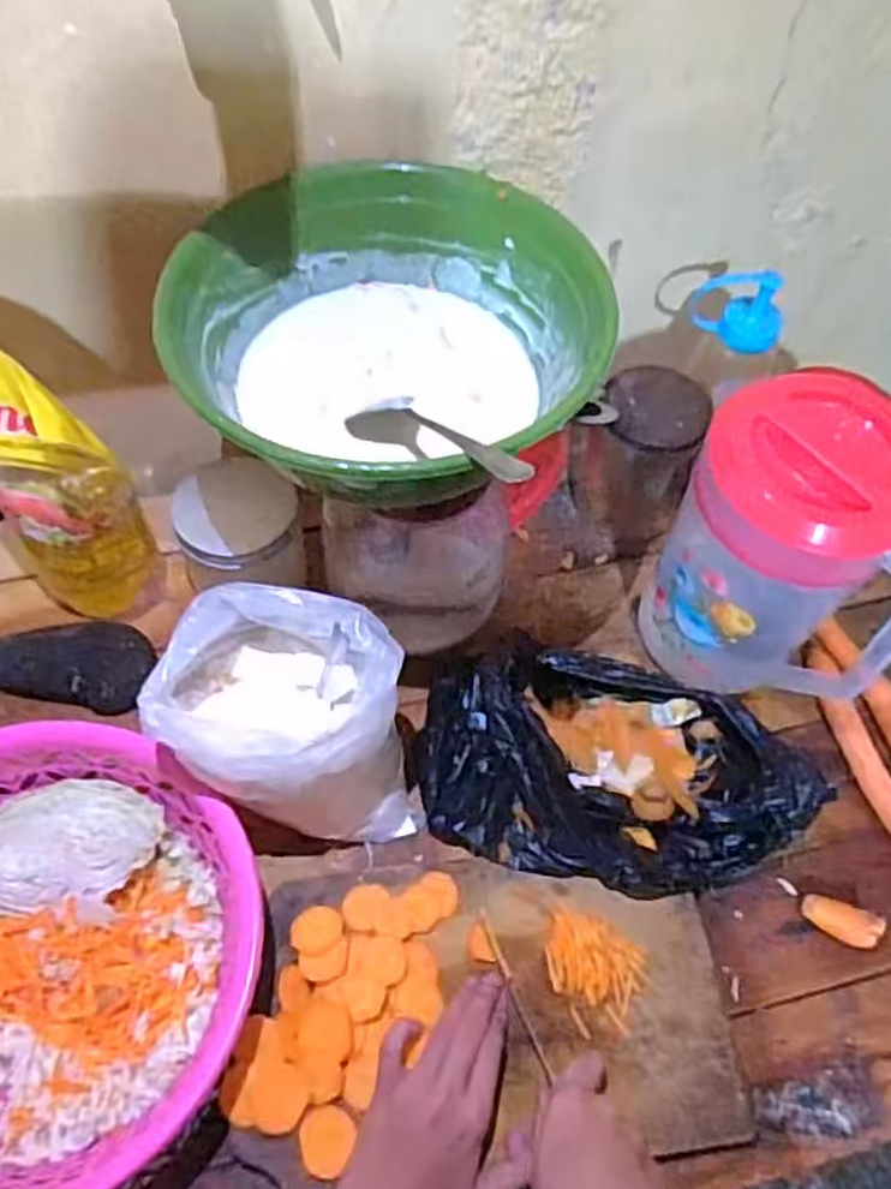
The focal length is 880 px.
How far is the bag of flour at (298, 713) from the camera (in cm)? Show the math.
Opposite edges: (138, 713), (396, 713)
Real span: about 16.1 cm
Span in pixels = 396 - 138 = 258 px
Distance from the camera = focal length * real span / span in pixels = 880 * 16.1 / 258 = 54.9 cm
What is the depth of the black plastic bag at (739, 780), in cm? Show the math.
Opposite edges: (427, 697), (833, 799)
Real span: about 28.5 cm
Span in pixels = sqrt((833 - 427)^2 + (799 - 697)^2) = 419 px
Distance from the camera = focal length * real span / span in pixels = 880 * 28.5 / 419 = 59.9 cm
